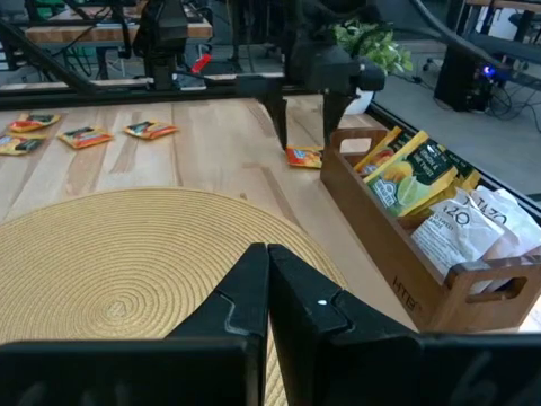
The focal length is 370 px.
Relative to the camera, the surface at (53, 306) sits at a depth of 28.3 cm.
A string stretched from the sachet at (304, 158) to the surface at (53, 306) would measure 36.1 cm.
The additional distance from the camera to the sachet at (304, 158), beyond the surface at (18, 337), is 26.9 cm.
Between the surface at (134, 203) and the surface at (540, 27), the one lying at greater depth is the surface at (540, 27).
